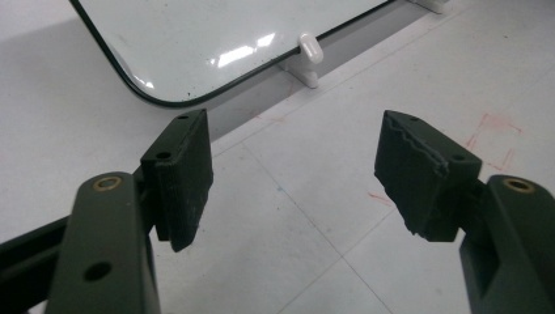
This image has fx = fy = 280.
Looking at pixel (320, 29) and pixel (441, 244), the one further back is pixel (320, 29).
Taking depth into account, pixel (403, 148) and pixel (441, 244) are 8.6 centimetres apart.
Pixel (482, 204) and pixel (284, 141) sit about 12.3 centimetres from each other.
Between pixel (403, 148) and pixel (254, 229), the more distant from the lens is pixel (254, 229).
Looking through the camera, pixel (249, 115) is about 19.5 centimetres away.
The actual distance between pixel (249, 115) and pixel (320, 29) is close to 7.9 centimetres.
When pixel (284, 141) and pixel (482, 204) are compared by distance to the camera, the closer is pixel (482, 204).
